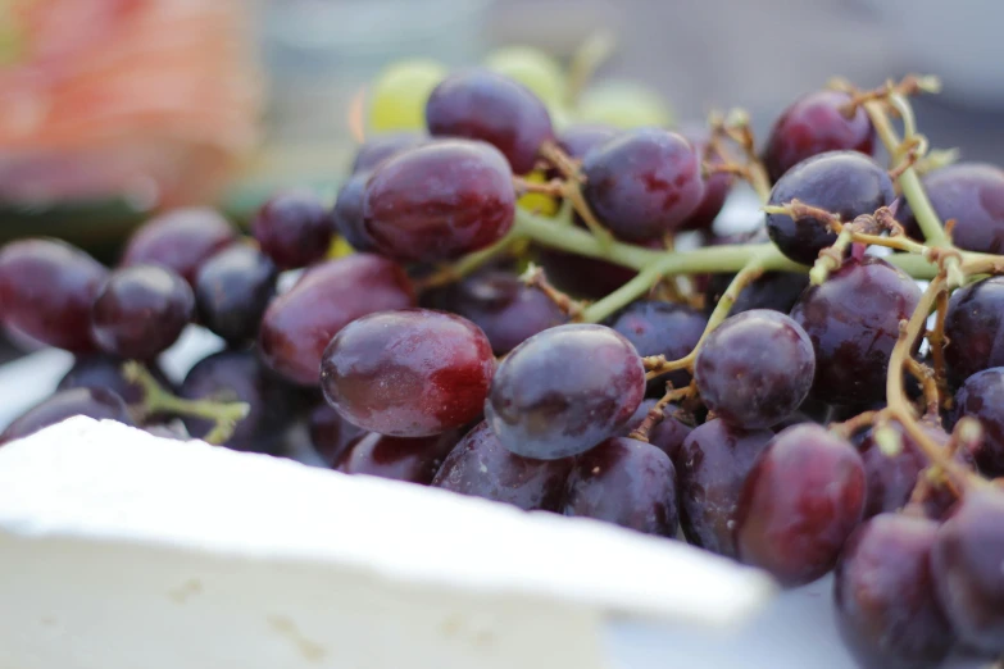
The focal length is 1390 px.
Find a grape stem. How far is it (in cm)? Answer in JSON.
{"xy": [184, 405], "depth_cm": 23.0}
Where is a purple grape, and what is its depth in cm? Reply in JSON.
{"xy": [564, 391], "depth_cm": 17.7}
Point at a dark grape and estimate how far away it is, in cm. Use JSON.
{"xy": [408, 372], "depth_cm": 19.1}
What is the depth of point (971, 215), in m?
0.21
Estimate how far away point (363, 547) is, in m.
0.17
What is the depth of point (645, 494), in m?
0.18
